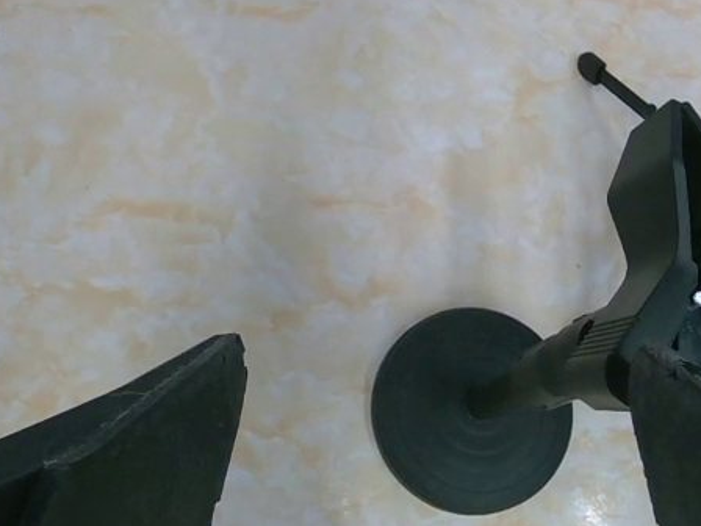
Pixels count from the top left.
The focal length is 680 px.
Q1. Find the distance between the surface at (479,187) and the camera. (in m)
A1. 0.409

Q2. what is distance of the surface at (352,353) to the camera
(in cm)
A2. 37.2

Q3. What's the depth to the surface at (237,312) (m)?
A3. 0.375

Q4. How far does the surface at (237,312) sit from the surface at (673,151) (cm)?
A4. 26.4

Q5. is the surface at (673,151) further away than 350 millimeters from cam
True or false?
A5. False.

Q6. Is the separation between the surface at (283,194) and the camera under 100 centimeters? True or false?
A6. True.

